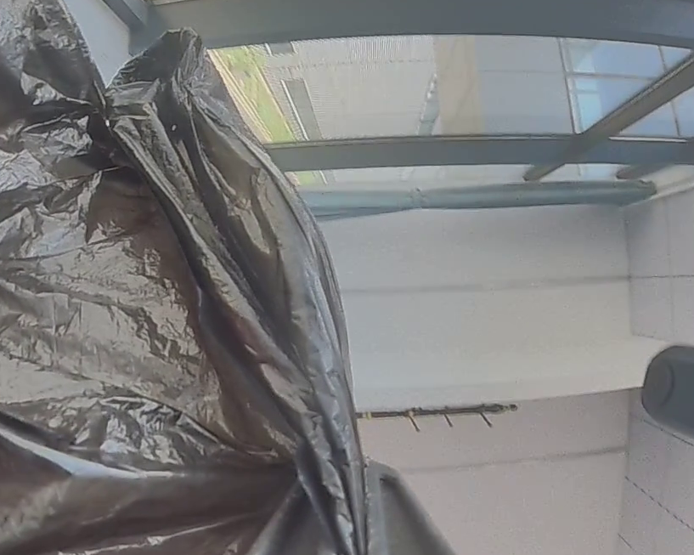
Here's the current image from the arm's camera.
Work out how much farther pixel (x=479, y=335) lies from the camera than pixel (x=392, y=93) does. Round it. Spell it out. one hundred sixty centimetres
Find the distance between pixel (x=504, y=282) and the camera. Round it. Spell it out. three hundred fifty-eight centimetres
How far is pixel (x=479, y=335) from pixel (x=565, y=138)? Round it. Spell it out. one hundred seventy-one centimetres
is pixel (x=565, y=138) more distant from the lens than pixel (x=488, y=175) no
Depth to pixel (x=479, y=426), please. Round it. Spell it out. three hundred sixty-three centimetres
what's the real distance pixel (x=392, y=93) to pixel (x=471, y=539)
Round it. Spell it out. three hundred seventy centimetres
Measure how far pixel (x=479, y=426) and pixel (x=504, y=282) are from each other. Round it. Spell it out. one hundred twenty-four centimetres
